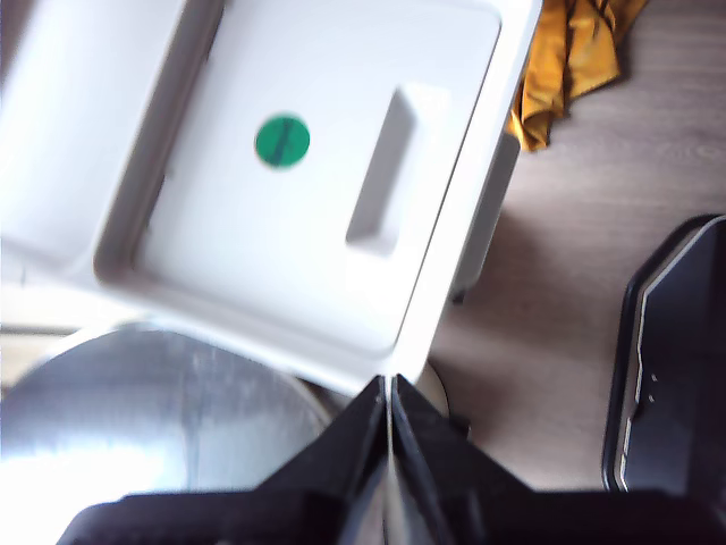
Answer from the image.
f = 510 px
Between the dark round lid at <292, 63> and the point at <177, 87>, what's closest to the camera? No dark round lid visible
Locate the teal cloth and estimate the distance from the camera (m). No teal cloth in view
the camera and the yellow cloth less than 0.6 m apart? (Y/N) N
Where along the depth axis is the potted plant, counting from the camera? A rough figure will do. No potted plant in this image
